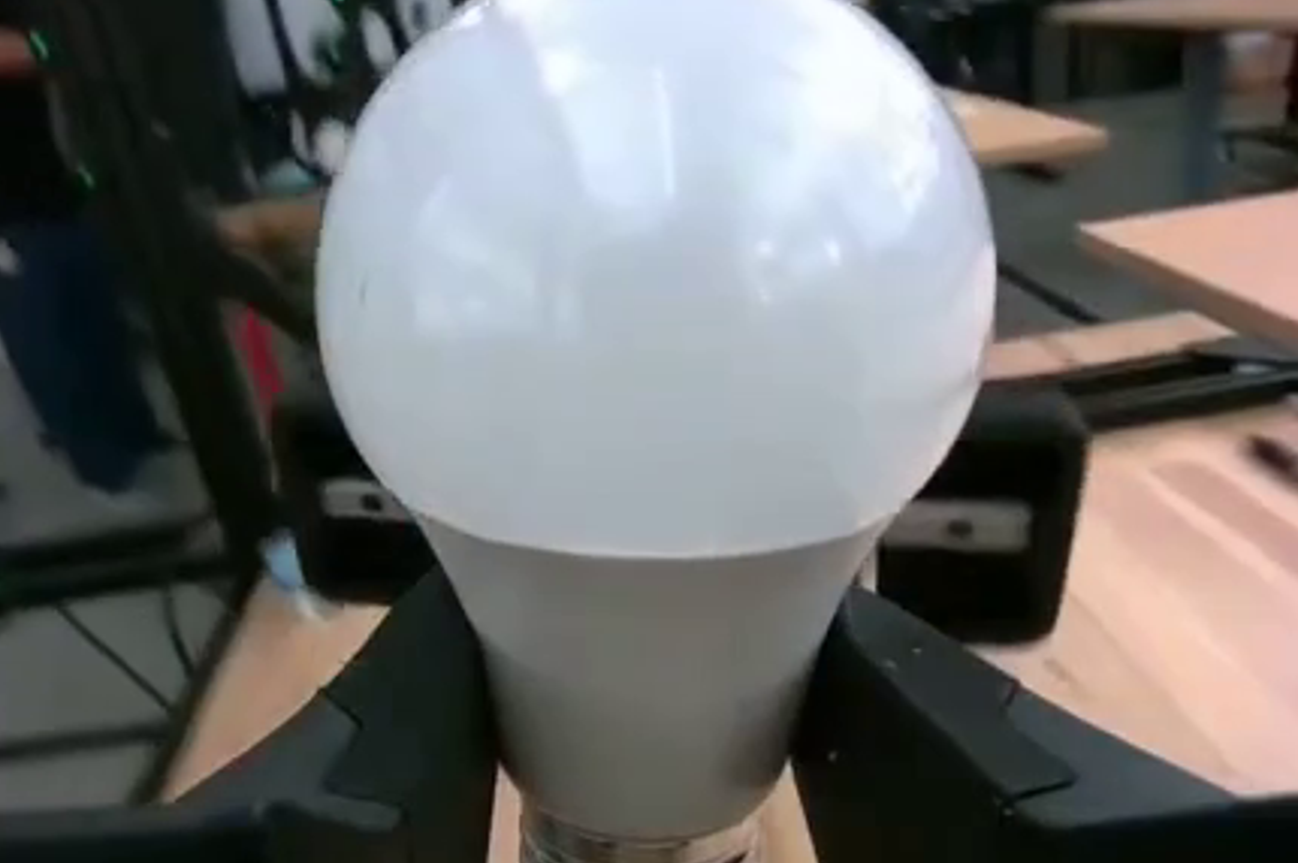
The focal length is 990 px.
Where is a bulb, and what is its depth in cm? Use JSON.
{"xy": [656, 254], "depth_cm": 6.2}
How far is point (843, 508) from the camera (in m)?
0.07
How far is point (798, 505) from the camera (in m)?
0.07
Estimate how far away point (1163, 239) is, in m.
0.97
